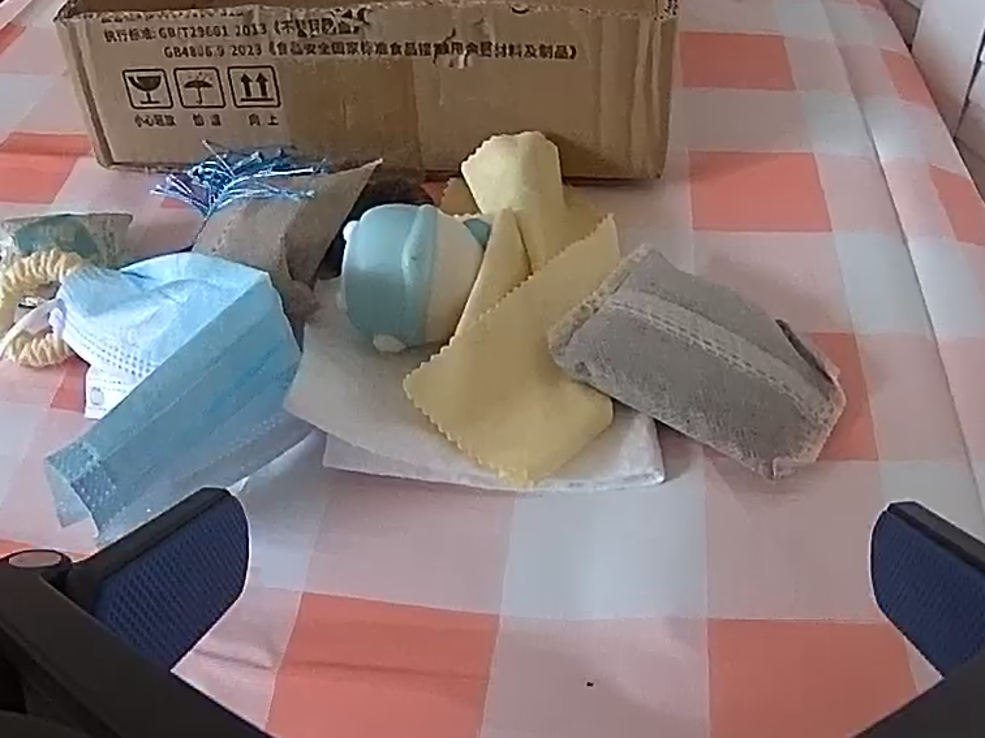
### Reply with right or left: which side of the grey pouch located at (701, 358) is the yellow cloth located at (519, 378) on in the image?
left

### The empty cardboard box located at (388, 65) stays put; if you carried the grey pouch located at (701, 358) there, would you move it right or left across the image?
left

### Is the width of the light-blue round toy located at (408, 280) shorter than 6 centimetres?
yes

